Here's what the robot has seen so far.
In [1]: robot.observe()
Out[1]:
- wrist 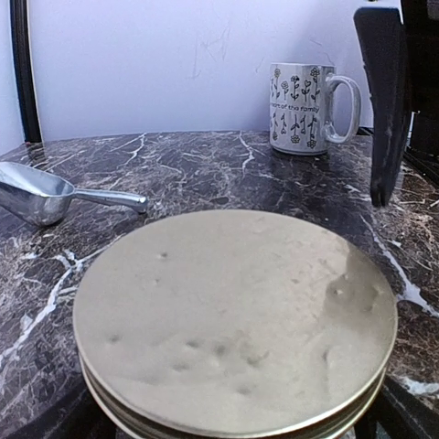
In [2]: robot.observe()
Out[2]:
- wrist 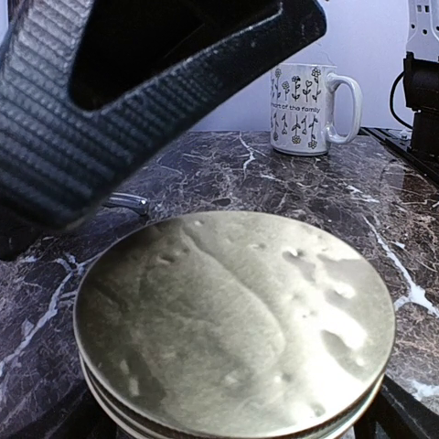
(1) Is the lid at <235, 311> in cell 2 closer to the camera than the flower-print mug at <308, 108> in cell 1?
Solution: yes
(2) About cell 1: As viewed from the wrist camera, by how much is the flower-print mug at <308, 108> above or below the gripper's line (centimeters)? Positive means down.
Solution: -6.7
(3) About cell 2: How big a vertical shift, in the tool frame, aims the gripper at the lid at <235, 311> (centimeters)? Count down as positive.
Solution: -4.2
